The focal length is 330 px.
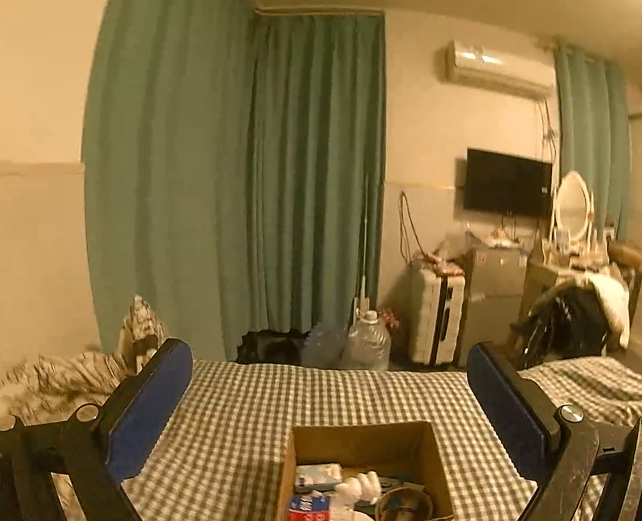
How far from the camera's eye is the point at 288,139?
2.211 m

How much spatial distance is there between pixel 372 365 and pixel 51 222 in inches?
63.01

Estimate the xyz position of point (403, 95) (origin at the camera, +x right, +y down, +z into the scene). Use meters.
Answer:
(0.575, -1.159, 2.094)

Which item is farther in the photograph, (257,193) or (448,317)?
(257,193)

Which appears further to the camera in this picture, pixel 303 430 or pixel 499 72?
pixel 499 72

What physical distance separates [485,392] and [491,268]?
79.66 inches

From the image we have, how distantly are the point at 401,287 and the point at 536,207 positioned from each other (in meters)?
1.185

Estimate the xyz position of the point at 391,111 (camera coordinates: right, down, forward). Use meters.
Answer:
(0.491, -1.033, 2.129)

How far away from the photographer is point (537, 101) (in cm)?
198.0

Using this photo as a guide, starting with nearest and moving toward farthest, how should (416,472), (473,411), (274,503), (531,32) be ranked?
(274,503), (416,472), (473,411), (531,32)

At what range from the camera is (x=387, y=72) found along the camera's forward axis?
2077 millimetres

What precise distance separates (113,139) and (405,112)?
1912mm

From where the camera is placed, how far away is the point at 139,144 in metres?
0.962

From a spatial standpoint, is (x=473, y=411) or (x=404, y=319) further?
(x=404, y=319)

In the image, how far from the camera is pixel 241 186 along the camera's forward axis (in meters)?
2.146

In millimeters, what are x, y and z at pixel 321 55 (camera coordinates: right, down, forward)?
(-5, -1478, 2091)

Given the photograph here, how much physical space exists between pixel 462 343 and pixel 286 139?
1.804 metres

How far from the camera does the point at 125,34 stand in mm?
698

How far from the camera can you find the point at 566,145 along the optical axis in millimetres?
1975

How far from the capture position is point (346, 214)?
229.8 centimetres

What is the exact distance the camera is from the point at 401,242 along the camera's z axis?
7.439 ft

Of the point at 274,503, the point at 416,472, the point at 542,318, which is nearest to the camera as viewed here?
the point at 274,503

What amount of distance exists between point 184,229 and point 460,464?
4.280 feet
